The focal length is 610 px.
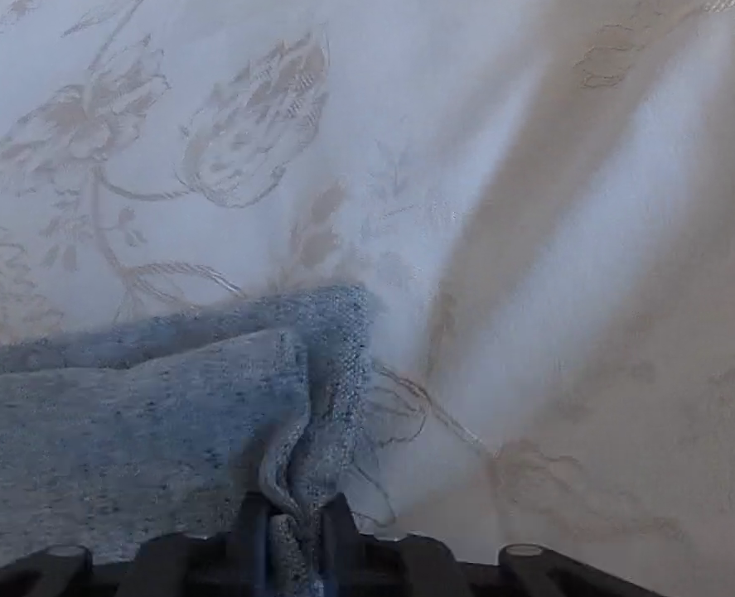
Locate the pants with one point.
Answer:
(81, 444)

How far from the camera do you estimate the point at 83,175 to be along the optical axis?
209mm

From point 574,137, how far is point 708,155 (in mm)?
37

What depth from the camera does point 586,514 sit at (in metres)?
0.12

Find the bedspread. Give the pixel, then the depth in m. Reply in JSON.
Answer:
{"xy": [612, 145], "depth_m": 0.147}

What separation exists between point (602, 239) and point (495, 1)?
0.10m

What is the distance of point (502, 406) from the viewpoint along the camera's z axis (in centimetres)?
14.0

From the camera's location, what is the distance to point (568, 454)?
0.13m

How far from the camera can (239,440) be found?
0.455 feet

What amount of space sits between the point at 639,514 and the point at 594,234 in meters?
0.07

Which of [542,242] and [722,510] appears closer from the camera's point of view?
[722,510]

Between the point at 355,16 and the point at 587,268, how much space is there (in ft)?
0.41

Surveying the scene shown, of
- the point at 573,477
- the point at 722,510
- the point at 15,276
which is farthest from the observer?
the point at 15,276

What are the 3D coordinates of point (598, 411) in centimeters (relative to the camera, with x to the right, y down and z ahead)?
(5.3, 2.4, 12.9)

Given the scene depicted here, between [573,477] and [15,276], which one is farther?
[15,276]

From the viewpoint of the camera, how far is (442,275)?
15.9 cm

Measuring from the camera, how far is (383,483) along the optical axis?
0.464ft

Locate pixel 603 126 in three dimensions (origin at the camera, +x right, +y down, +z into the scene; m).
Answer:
(0.064, -0.046, 0.151)

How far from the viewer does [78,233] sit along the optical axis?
19.9 centimetres
